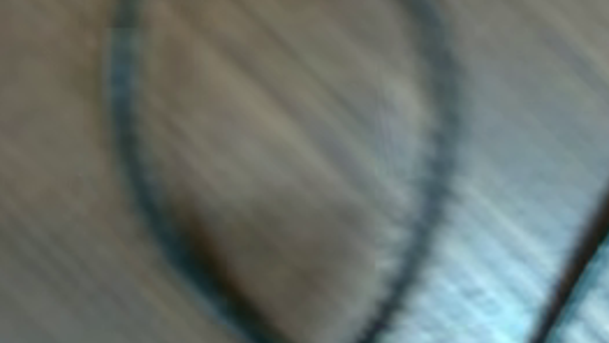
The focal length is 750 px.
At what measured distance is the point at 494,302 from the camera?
17.3 centimetres

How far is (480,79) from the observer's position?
175mm

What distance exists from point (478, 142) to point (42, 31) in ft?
0.331

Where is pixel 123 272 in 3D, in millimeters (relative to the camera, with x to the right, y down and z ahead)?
(-39, 22, 169)

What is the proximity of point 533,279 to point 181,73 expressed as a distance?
9.4 centimetres

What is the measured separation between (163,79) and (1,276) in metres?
0.054

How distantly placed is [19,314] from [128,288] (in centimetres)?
2.3

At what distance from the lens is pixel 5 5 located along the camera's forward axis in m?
0.170

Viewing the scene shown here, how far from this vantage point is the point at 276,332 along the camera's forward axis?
0.171 meters

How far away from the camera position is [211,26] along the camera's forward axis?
17.2cm

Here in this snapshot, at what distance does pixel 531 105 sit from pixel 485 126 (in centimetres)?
1.3

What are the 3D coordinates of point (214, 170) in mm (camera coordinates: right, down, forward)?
(-20, 0, 171)

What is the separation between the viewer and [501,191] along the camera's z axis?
0.570ft

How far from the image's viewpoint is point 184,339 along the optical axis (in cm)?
17.0

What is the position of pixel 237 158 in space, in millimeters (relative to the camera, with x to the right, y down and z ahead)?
(-15, -3, 171)

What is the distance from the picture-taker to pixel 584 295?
17.4 cm

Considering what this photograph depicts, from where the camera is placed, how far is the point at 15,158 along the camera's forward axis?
0.169m

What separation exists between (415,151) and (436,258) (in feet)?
0.082
